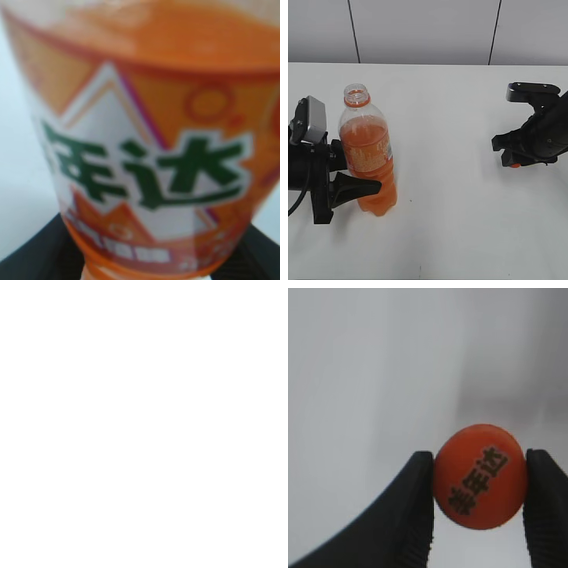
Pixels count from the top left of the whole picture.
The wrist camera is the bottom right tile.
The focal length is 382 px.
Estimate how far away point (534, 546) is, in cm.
10.4
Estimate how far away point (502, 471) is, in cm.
11.2
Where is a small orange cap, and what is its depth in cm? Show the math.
Position in the image: (479, 476)
Opposite edges: (480, 424), (480, 530)
Size in the image = 530 - 424 = 106 px
True size ≈ 3.1 cm
Distance from the camera = focal length · true size / size in the image = 382 · 3.1 / 106 = 11.2 cm
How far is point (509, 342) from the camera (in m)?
0.152
